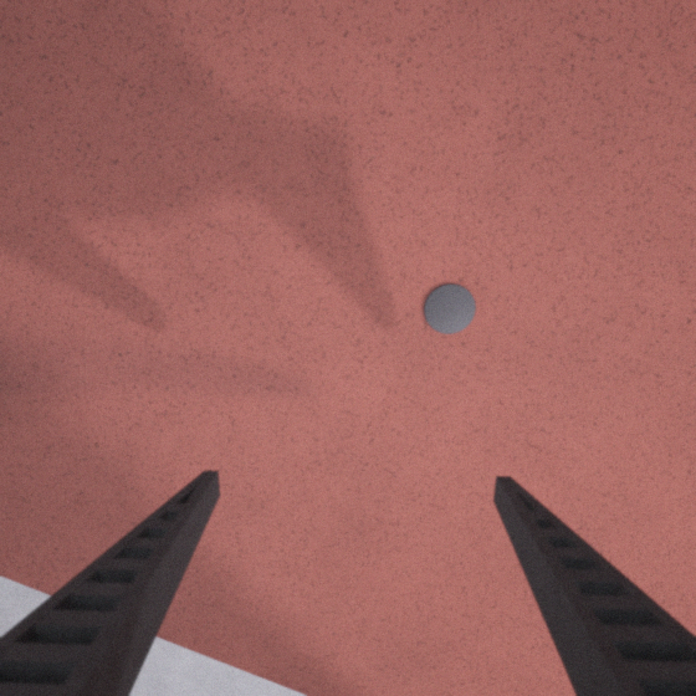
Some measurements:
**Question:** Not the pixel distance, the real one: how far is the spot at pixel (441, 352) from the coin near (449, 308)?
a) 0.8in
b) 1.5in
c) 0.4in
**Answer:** a)

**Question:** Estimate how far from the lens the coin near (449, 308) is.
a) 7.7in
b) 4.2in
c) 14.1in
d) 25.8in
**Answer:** a)

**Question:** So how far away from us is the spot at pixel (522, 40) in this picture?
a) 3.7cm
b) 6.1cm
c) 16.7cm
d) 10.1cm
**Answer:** c)

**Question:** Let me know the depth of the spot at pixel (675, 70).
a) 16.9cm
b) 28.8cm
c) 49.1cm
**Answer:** a)

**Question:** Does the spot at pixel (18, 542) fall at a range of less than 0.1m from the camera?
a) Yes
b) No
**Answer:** b)

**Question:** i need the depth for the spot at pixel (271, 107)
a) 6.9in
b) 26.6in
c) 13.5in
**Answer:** a)

